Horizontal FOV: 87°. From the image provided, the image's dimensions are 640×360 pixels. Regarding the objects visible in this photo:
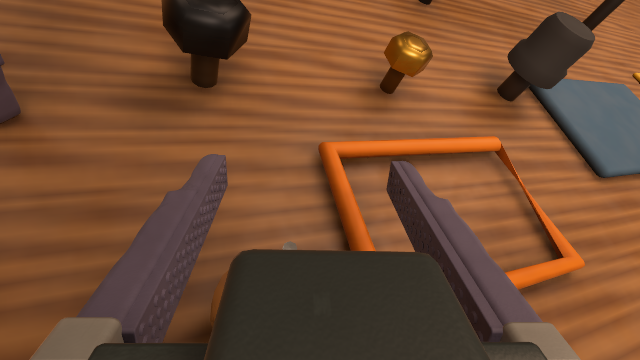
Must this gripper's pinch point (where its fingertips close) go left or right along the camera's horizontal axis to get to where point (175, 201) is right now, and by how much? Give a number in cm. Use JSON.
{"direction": "left", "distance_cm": 4.6}

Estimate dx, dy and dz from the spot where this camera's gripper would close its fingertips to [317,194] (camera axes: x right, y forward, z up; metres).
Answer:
(0.004, 0.067, -0.014)

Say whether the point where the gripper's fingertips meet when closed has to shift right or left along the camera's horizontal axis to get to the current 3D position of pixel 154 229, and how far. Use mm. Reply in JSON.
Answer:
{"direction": "left", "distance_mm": 46}

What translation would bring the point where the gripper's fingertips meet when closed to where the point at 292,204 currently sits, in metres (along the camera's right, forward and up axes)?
(-0.013, 0.056, -0.020)

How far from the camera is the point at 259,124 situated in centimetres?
25.3

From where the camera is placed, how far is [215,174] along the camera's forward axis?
0.143 meters

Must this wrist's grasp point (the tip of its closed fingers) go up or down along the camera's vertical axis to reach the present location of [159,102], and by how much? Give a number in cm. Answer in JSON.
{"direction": "up", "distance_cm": 5.1}

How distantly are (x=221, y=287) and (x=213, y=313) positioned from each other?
0.038ft

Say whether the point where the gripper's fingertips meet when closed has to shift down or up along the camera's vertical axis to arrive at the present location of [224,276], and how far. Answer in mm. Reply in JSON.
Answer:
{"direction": "down", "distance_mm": 43}

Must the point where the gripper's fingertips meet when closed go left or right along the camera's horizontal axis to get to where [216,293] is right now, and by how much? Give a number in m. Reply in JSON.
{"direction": "left", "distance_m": 0.036}

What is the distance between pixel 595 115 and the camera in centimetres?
41.5

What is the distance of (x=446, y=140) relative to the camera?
0.292 m

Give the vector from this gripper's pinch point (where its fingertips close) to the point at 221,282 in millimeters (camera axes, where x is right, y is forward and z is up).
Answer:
(-34, -33, -45)

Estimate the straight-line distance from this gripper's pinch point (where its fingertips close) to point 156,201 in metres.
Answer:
0.096

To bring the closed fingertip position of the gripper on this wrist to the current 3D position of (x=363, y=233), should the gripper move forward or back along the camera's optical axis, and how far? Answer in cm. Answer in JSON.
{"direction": "forward", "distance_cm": 4.3}

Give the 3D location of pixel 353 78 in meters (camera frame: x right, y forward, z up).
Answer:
(0.032, 0.321, 0.097)

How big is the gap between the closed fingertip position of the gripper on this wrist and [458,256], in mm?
86

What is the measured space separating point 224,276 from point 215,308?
0.013 meters

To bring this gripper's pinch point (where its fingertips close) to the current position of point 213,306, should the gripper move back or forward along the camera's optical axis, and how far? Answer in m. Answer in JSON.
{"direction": "back", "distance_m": 0.036}
